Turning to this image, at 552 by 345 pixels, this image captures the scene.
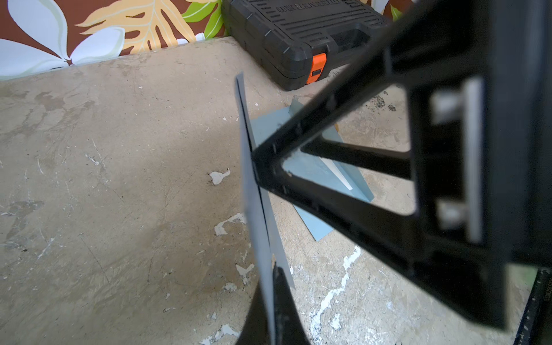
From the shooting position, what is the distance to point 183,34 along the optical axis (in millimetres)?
466

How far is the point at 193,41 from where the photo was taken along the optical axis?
49.0 cm

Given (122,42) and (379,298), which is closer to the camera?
(379,298)

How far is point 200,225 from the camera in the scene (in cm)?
24.9

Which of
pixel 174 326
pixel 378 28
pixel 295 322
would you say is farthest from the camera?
pixel 378 28

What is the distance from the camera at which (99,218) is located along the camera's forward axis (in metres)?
0.23

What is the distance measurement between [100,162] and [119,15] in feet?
0.97

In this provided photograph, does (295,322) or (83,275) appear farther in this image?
(83,275)

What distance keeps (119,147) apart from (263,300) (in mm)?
320

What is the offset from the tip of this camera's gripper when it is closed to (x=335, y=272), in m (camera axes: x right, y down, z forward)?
(0.078, 0.073, 0.151)

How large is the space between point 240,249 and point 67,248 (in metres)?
0.19

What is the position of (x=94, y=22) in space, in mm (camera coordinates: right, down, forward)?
(-336, -258, 360)

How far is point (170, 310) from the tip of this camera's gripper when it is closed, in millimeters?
176

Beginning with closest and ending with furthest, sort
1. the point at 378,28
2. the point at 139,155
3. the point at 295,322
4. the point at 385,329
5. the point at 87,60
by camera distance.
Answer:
the point at 295,322
the point at 385,329
the point at 139,155
the point at 87,60
the point at 378,28

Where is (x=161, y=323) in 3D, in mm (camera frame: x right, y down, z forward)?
(-114, 146, 196)

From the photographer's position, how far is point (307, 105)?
58 millimetres

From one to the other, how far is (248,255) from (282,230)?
5.4 cm

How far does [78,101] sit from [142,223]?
24.2 cm

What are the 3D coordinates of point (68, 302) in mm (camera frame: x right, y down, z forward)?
(-206, 124, 193)

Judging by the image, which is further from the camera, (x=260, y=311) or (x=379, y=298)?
(x=379, y=298)

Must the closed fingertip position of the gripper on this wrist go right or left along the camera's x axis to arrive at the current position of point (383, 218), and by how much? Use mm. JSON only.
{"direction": "right", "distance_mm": 33}

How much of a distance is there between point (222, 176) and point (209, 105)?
0.479 feet

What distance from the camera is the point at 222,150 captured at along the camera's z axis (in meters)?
0.31

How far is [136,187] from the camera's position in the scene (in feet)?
0.86

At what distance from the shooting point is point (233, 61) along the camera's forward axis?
1.433 feet

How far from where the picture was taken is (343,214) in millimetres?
61

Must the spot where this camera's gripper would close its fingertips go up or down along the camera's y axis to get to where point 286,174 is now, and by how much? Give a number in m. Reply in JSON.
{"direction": "up", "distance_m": 0.049}
